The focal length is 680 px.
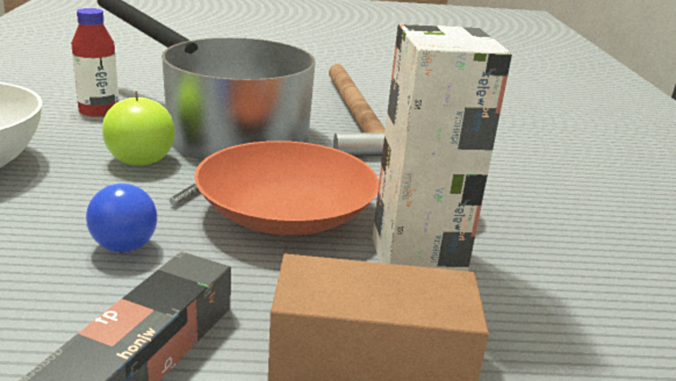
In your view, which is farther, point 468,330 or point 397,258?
point 397,258

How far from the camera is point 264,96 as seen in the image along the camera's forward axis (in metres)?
0.70

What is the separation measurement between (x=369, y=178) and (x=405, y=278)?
0.21 meters

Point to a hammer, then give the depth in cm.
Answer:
(361, 116), 83.6 cm

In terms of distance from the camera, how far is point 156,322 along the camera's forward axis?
16.49 inches

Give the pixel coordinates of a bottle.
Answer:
(94,64)

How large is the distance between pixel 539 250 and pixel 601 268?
0.175ft

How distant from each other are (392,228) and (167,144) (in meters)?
0.28

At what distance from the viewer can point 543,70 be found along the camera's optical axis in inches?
46.04

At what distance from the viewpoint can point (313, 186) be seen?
68.1cm

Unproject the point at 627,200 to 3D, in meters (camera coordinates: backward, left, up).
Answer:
(-0.727, -0.305, -0.011)

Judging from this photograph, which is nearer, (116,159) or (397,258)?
(397,258)

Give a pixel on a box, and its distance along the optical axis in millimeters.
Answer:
(438, 144), 496 millimeters

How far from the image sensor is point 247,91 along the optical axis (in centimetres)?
69.5

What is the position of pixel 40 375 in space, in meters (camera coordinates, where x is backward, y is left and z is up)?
(-0.368, 0.165, -0.103)

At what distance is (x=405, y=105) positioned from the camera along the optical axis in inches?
19.52

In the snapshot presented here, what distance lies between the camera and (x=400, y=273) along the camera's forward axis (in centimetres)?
45.4

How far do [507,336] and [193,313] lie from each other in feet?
0.75

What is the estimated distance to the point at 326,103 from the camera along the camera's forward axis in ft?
3.06
